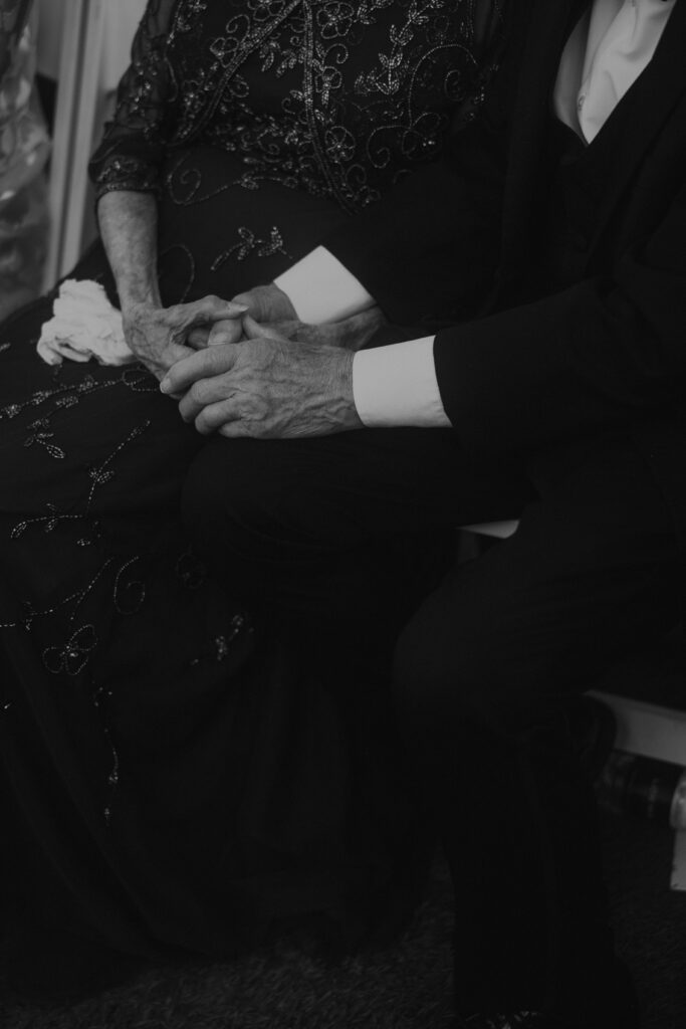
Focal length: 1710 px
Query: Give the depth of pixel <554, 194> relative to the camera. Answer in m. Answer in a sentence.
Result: That's 1.69 meters.
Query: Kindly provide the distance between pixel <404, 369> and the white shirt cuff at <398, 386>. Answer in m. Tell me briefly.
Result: Around 0.02 meters.
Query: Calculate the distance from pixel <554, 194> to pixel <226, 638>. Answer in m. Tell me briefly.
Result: 0.55 meters
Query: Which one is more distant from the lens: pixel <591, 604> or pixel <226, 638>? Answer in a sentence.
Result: I think pixel <226, 638>.
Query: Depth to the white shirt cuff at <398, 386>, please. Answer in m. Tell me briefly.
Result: Depth: 1.60 meters.
